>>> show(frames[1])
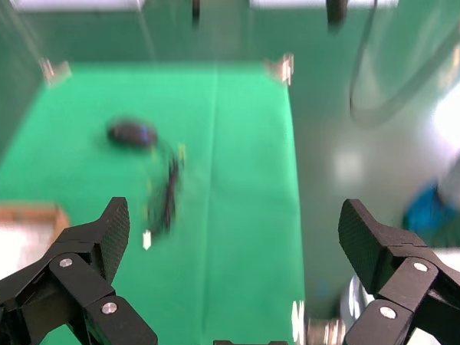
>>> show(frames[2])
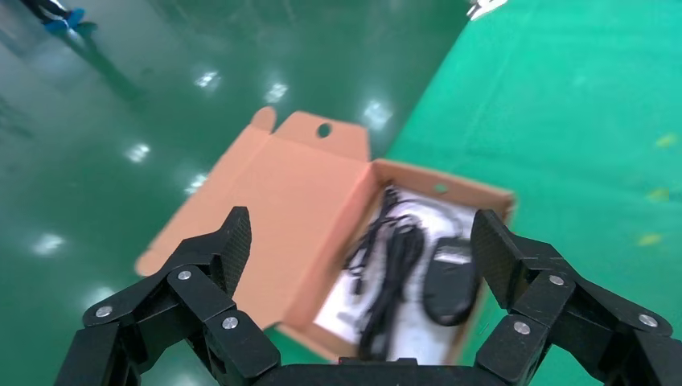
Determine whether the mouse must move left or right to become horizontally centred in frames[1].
right
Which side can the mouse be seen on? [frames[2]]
right
